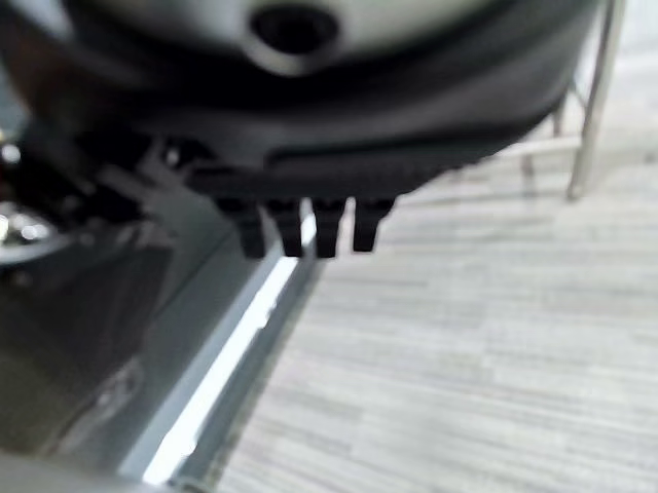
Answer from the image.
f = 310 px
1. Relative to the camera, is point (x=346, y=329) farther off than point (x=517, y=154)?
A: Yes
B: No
B
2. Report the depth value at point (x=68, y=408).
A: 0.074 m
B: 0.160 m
A
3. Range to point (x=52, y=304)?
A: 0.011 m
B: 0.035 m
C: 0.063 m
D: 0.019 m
C
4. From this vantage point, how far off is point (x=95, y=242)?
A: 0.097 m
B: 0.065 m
B
